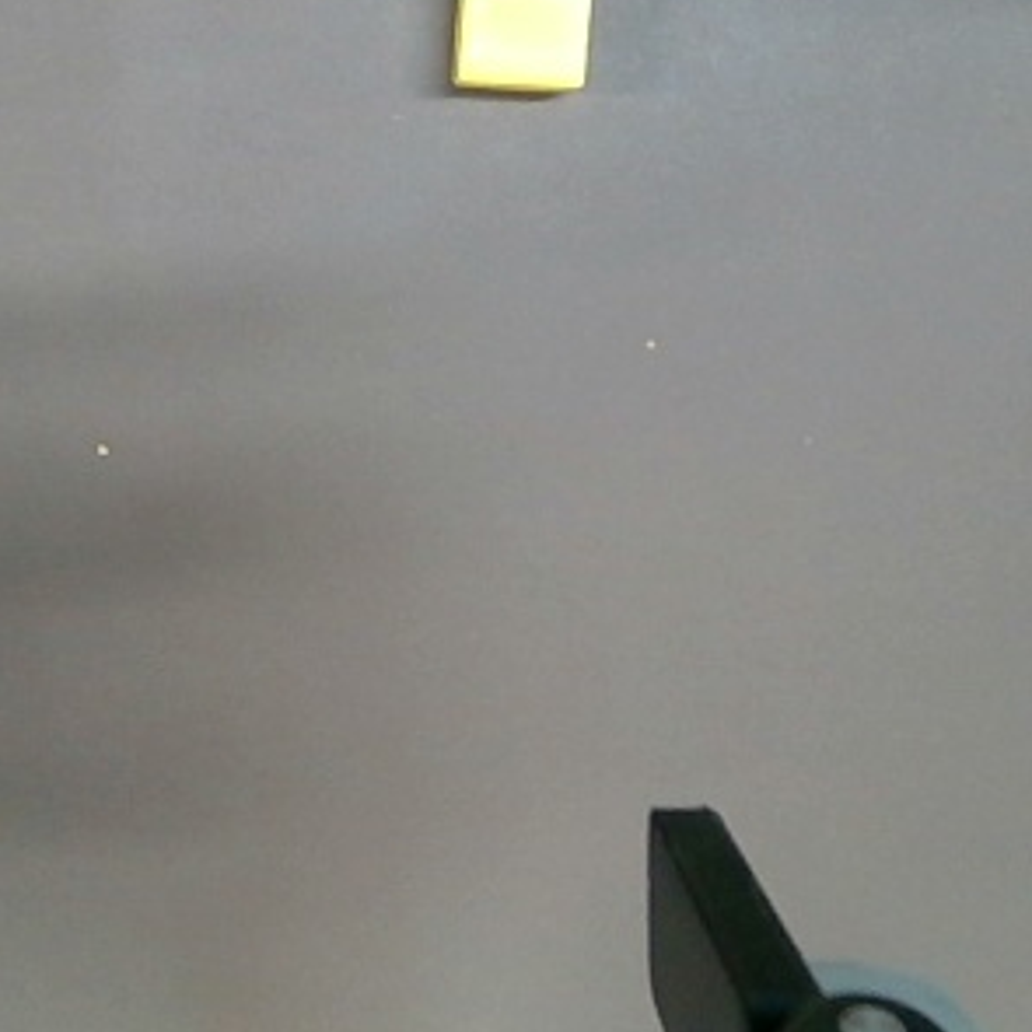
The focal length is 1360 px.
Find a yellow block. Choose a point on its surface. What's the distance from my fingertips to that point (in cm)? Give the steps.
Where the fingertips would meet: at (251, 837), depth: about 16.4 cm
Yellow block: at (522, 5), depth: about 53.0 cm
Ahead = object depth - fingertip depth = 53.0 - 16.4 = 36.6 cm
Right of the fingertips: about 8.2 cm
Down from the fingertips: about -19.3 cm
Distance = sqrt(ahead^2 + right^2 + down^2) = sqrt(36.6^2 + 8.2^2 + (-19.3)^2) = 42.2 cm
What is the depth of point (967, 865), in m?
0.624
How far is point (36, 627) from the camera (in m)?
0.622
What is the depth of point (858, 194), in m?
0.577
